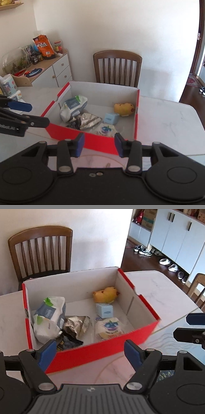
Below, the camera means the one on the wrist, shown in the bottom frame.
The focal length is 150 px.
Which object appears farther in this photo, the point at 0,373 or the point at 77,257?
the point at 77,257

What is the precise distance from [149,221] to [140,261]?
81.6 cm

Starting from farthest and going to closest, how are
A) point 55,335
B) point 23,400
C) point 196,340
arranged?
1. point 55,335
2. point 196,340
3. point 23,400

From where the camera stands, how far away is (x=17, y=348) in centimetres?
32.4

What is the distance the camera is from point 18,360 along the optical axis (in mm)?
83

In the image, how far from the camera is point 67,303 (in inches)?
17.47

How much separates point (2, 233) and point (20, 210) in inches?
7.65

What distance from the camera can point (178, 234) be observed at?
72.53 inches

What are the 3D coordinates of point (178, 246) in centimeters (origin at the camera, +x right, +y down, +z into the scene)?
(119.0, -97.8, 192.4)

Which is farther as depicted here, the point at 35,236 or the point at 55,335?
the point at 35,236

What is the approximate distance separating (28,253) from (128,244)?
7.436 feet

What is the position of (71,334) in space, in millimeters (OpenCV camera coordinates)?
(-72, 54, 343)

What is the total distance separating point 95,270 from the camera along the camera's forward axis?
0.402 m

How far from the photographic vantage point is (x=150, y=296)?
532 mm

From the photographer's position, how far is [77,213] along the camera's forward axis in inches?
34.90

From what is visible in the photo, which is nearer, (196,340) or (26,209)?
(196,340)

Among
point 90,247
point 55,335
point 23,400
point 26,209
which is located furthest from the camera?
point 90,247

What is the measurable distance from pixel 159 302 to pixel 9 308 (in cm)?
50.8

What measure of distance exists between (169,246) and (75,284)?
2269mm

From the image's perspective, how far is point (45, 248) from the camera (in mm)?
948

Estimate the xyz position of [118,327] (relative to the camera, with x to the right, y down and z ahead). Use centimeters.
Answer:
(3.8, 3.9, 36.0)

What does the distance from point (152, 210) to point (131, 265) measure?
3.694ft

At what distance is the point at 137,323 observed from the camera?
40.1cm
